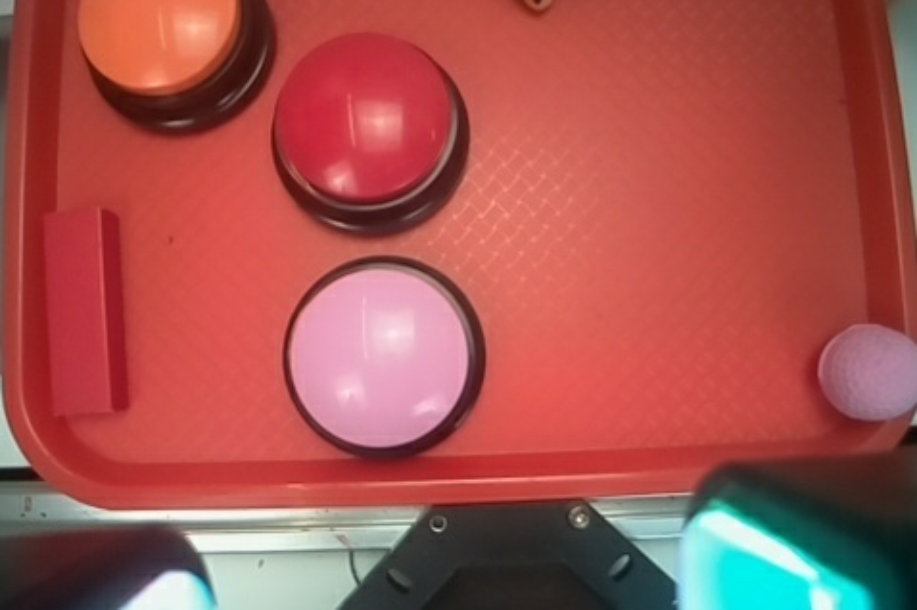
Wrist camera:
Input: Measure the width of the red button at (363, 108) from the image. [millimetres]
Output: Looks like 69mm.
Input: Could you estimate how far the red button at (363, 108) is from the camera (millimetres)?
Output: I'd say 246mm.
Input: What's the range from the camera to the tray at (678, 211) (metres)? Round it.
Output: 0.29m or so.
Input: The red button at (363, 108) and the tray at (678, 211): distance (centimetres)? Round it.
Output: 15cm or so.
